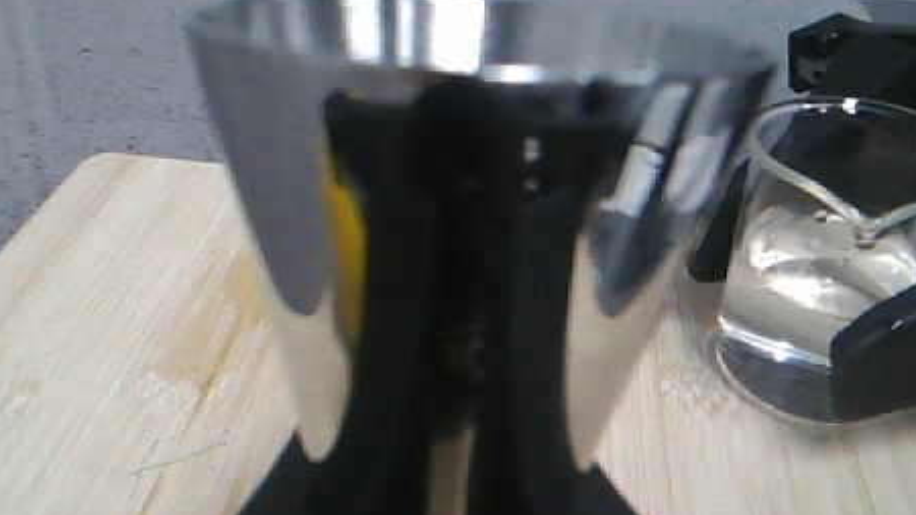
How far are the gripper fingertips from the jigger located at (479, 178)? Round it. about 0.07m
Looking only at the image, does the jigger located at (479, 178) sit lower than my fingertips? no
